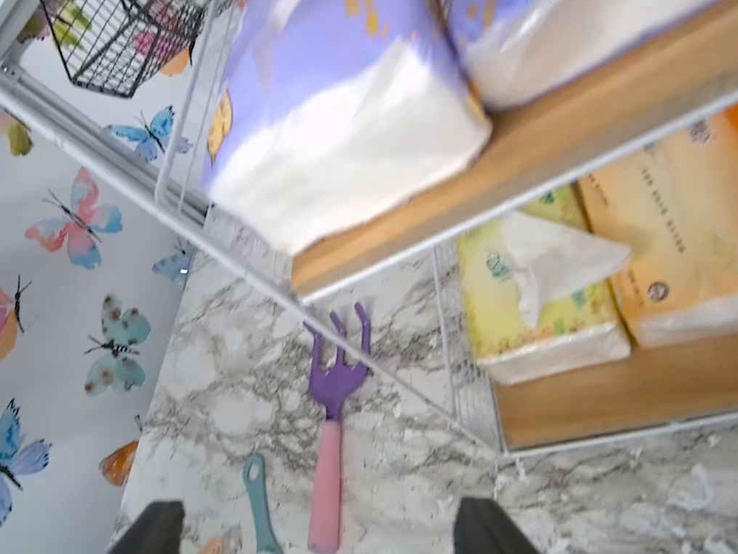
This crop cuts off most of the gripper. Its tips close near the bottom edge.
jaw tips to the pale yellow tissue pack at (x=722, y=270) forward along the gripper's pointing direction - 18.2 cm
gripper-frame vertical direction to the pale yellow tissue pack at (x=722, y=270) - down
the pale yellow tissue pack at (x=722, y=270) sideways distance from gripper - 23.3 cm right
